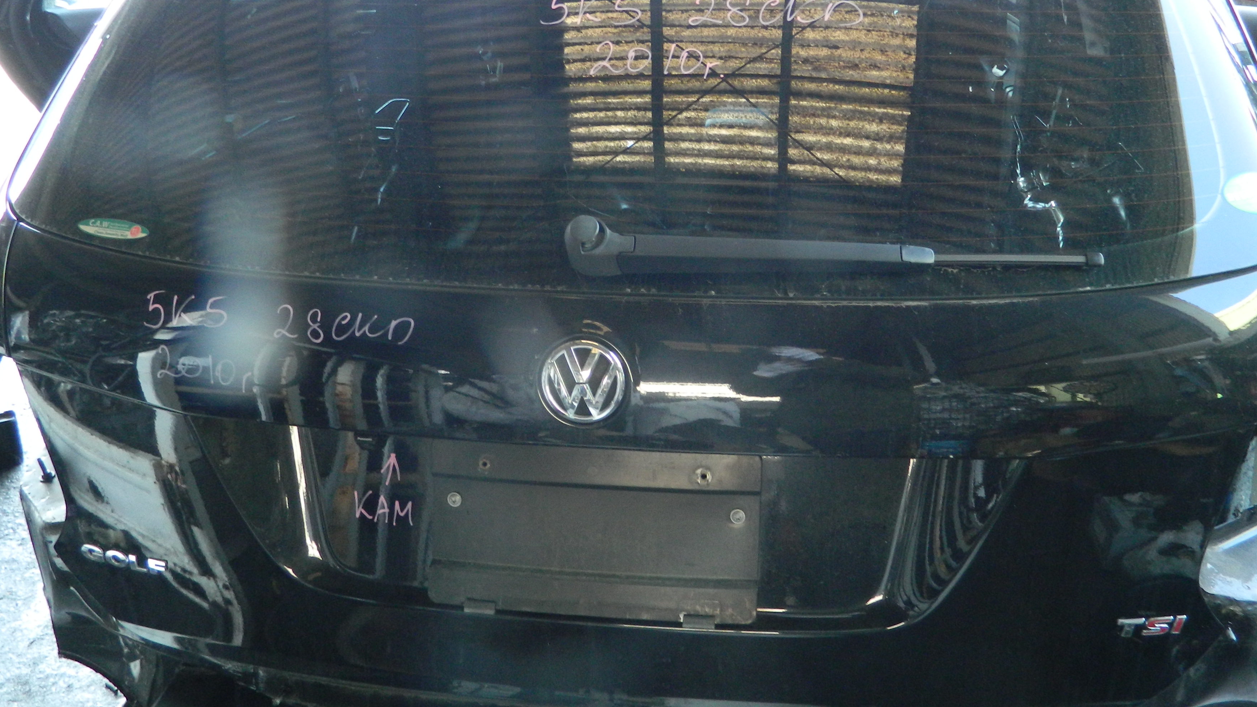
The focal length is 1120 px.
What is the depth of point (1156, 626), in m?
1.062
